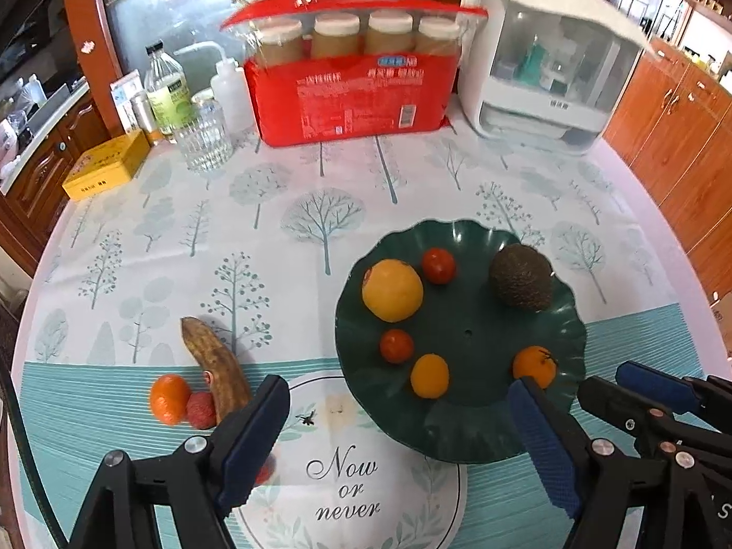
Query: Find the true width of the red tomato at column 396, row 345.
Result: 1.1 inches.
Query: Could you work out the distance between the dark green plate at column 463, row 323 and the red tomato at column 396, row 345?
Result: 2.9 inches.
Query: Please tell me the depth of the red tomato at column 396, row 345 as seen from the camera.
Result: 10.4 inches.
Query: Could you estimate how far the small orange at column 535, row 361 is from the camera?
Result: 10.1 inches.
